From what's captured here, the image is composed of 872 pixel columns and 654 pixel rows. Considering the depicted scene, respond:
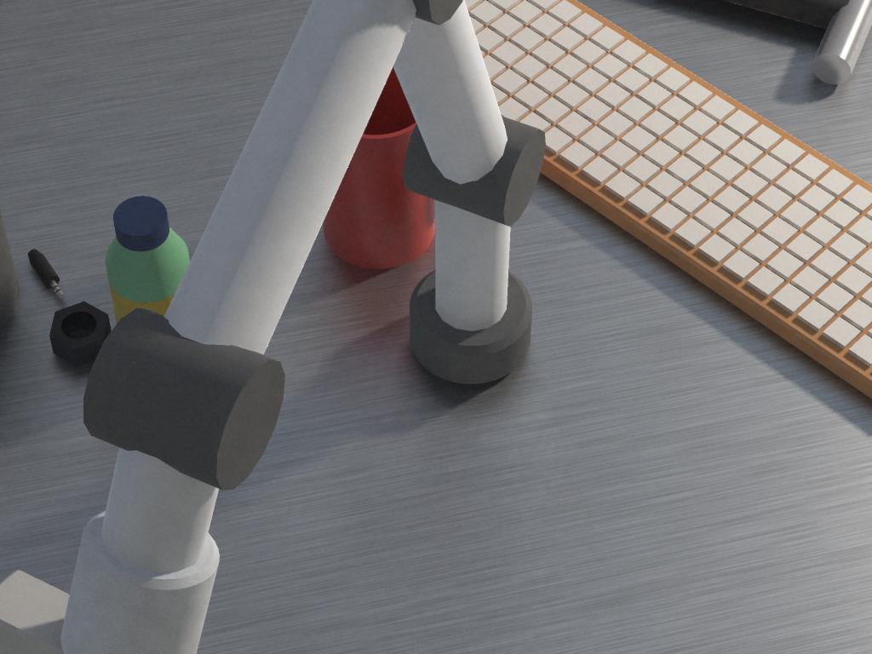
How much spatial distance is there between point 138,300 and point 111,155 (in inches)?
7.81

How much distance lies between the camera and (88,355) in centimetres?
121.3

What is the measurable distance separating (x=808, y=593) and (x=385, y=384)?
27.4cm

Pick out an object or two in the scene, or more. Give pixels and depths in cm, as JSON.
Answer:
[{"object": "plug", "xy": [44, 271], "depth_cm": 125.0}]

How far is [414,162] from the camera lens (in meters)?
1.092

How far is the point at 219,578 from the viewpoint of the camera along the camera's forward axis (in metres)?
1.123

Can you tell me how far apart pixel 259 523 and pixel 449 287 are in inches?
6.74

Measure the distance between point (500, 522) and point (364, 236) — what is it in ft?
0.677

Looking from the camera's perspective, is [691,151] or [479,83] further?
[691,151]

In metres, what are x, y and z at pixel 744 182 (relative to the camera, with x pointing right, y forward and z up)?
(0.194, 1.289, 0.091)

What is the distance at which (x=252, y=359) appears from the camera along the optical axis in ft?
2.600

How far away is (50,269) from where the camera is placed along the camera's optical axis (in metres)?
1.251

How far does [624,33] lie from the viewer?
1.379 metres

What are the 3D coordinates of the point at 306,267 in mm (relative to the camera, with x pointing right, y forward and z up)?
(-80, 1265, 37)

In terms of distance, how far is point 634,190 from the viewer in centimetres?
128.6

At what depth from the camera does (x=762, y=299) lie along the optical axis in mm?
1232

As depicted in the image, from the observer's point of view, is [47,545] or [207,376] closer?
[207,376]

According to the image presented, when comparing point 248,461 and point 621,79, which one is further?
point 621,79
